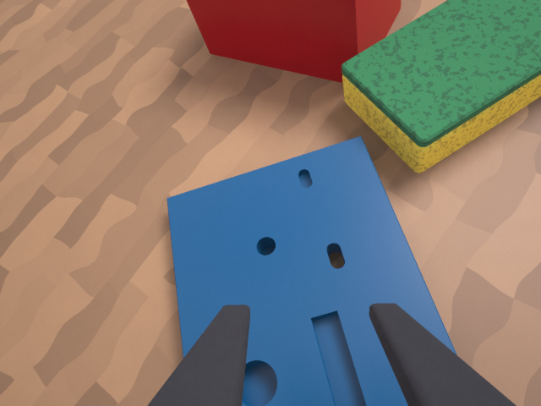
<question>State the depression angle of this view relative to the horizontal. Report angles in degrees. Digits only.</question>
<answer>59</answer>
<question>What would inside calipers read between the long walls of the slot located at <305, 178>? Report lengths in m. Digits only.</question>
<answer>0.006</answer>
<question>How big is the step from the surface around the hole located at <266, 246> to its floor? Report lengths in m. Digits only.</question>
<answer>0.010</answer>
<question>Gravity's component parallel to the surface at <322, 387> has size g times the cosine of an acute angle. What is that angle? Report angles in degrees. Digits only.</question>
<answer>90</answer>
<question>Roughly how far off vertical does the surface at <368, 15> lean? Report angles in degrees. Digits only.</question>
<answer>0</answer>
